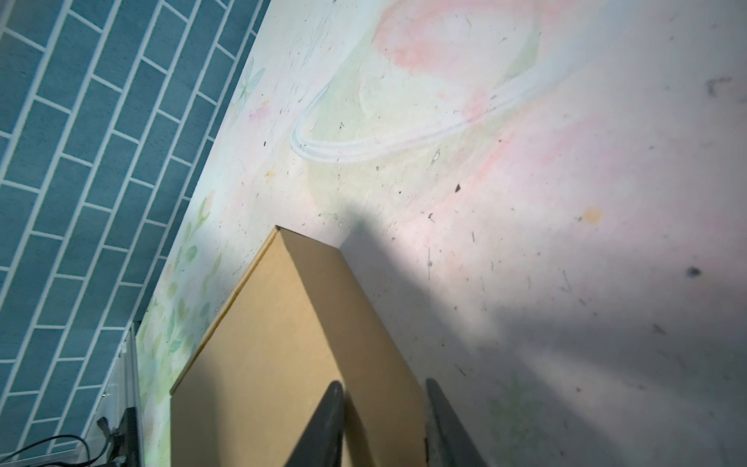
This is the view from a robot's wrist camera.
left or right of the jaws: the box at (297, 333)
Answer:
left
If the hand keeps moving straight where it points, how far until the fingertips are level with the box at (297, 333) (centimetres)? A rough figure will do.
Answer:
3
